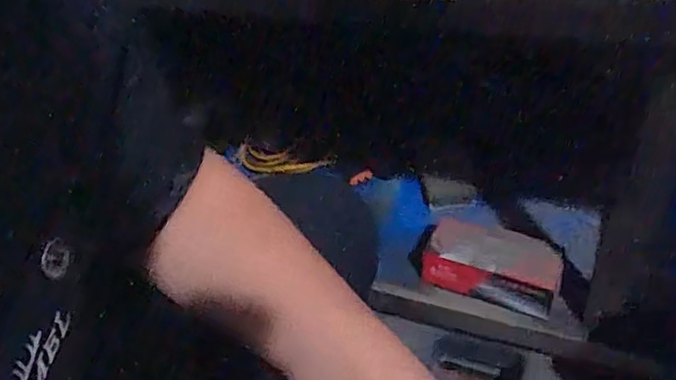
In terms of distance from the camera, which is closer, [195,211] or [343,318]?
[343,318]

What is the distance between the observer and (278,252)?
0.359 meters

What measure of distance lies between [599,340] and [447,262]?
20.3 cm

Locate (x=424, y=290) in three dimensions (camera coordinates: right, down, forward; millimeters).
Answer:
(116, 135, 770)

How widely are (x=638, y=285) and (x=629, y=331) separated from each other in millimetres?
57

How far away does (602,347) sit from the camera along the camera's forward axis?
2.279 ft

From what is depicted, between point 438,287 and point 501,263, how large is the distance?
8.9 centimetres

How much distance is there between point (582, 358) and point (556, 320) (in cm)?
6.1

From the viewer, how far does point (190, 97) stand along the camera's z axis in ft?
1.787

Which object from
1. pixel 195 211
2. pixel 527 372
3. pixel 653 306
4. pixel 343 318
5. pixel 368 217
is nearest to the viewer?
pixel 343 318

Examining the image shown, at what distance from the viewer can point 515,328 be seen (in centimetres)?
73.5

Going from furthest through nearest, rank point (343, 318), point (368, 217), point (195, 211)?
point (368, 217)
point (195, 211)
point (343, 318)

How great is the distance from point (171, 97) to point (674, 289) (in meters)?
0.587

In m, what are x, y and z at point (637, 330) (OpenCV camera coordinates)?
(0.354, 0.166, 0.676)

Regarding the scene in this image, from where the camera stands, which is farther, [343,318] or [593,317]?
[593,317]

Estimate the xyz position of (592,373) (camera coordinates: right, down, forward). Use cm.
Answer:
(31.6, 22.8, 71.0)

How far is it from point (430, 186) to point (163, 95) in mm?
380

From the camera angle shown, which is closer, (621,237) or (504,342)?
(621,237)

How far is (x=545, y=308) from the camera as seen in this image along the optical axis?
70.1 centimetres

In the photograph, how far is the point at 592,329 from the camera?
69.6 cm

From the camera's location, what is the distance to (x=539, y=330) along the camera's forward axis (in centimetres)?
72.0

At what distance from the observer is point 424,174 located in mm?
756

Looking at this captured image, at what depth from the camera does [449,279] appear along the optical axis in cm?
74.2
